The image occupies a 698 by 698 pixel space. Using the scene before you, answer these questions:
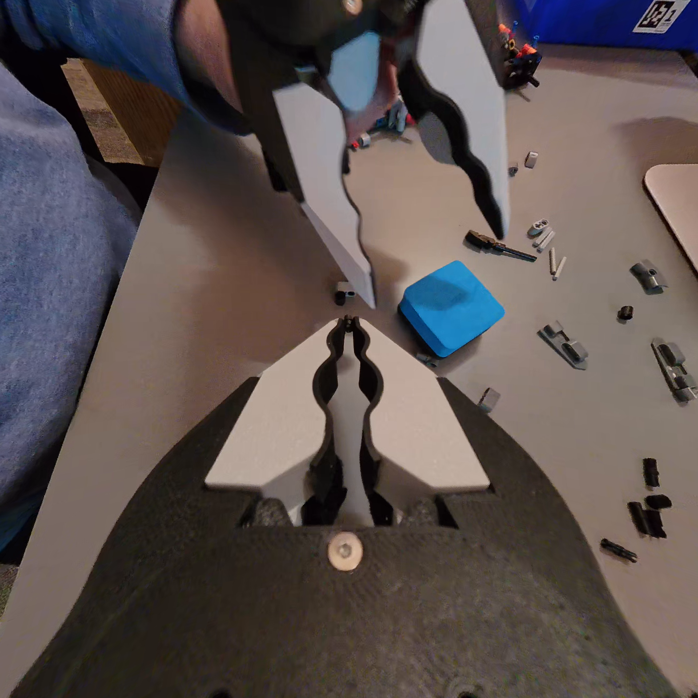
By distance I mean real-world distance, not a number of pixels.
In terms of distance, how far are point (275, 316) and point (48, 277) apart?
0.13 meters

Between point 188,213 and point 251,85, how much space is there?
0.16 m

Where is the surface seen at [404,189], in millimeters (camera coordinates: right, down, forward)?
(50, -142, 262)

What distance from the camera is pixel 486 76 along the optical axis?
4.89 inches

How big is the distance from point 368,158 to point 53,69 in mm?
404

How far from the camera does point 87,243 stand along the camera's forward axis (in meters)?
0.20

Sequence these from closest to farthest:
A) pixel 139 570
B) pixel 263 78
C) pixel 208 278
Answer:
pixel 139 570 → pixel 263 78 → pixel 208 278

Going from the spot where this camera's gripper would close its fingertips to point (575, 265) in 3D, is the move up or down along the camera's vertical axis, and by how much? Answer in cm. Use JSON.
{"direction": "up", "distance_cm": 5.3}

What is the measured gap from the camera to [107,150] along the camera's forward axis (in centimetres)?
129.1

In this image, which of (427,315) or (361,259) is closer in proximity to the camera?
(361,259)

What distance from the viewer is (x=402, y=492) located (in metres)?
0.07

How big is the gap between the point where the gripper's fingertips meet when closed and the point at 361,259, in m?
0.03

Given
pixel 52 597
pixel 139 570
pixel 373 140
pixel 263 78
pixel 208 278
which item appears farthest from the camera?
pixel 373 140

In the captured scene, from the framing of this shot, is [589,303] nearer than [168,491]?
No

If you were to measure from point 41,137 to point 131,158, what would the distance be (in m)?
1.48

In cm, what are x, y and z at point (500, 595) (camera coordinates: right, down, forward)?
(2.3, 3.8, 4.5)

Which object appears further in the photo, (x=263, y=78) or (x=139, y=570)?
(x=263, y=78)

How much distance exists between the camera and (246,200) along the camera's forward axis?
249 mm

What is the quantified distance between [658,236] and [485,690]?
358mm

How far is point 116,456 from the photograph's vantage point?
0.17 metres

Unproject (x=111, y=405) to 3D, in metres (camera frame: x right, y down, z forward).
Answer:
(-0.147, 0.035, 0.182)

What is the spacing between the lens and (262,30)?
0.11m

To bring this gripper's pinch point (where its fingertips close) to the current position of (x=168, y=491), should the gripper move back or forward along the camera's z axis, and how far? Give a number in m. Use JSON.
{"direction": "back", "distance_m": 0.091}

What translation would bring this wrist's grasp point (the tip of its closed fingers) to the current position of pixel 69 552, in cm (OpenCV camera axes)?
(-14.6, 12.1, 0.0)

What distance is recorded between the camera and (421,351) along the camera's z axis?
0.671 ft

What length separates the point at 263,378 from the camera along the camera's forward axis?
0.09 meters

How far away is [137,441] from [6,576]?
31.26 inches
